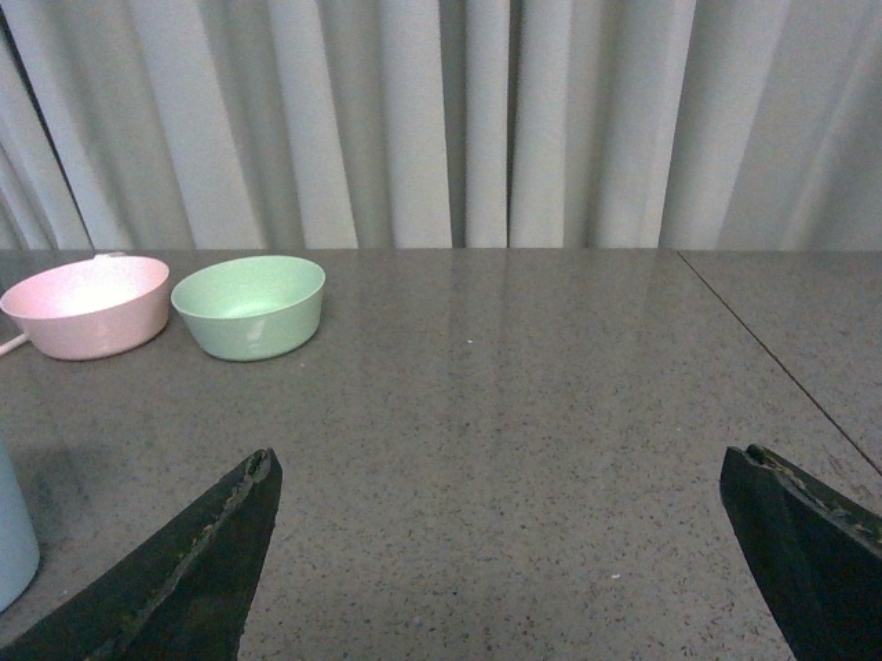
How wide is the green bowl seen at (x=262, y=296) where the fingers would close on it in centimeters? 10.8 cm
